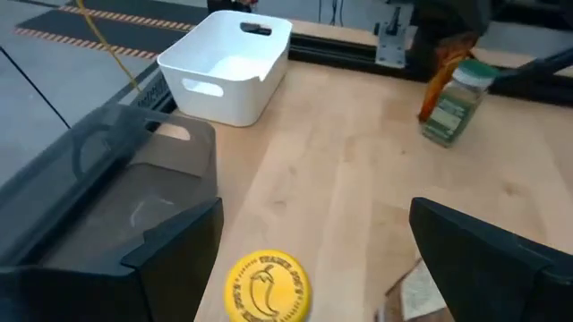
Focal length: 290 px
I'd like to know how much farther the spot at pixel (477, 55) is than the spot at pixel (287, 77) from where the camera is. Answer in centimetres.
My estimate is 7.6 cm.

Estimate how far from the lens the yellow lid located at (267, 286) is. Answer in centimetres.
Roughly 15.9 cm from the viewpoint.

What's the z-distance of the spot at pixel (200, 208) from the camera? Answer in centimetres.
9.2 cm.

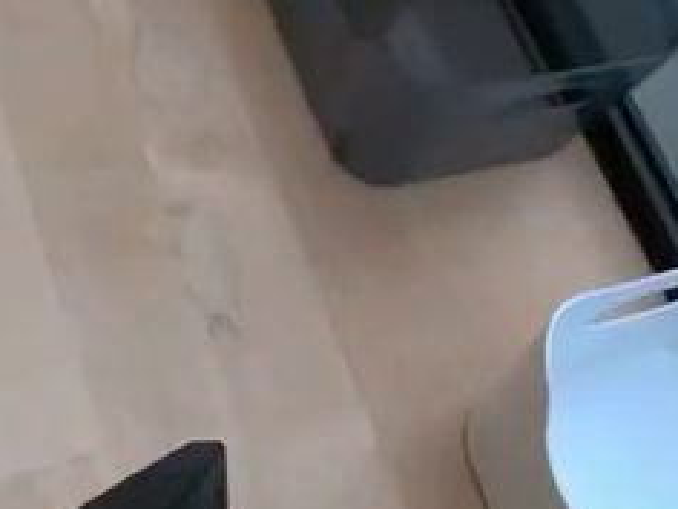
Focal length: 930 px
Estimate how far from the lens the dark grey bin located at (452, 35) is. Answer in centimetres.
Roughly 44.7 cm from the viewpoint.

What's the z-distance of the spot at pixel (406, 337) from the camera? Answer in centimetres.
36.6 cm.

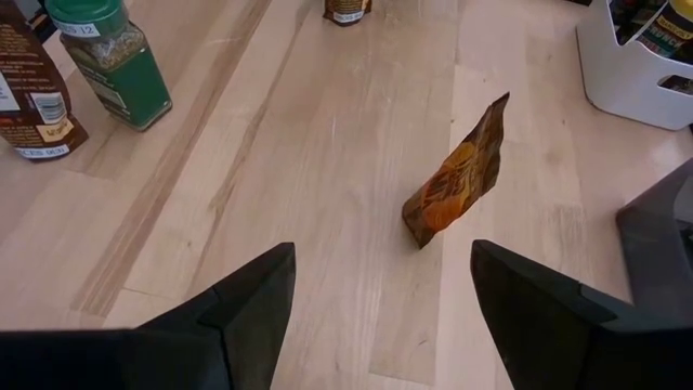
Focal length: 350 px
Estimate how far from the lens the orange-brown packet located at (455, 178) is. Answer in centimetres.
Roughly 25.4 cm from the viewpoint.

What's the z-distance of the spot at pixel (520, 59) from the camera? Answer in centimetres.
44.1 cm.

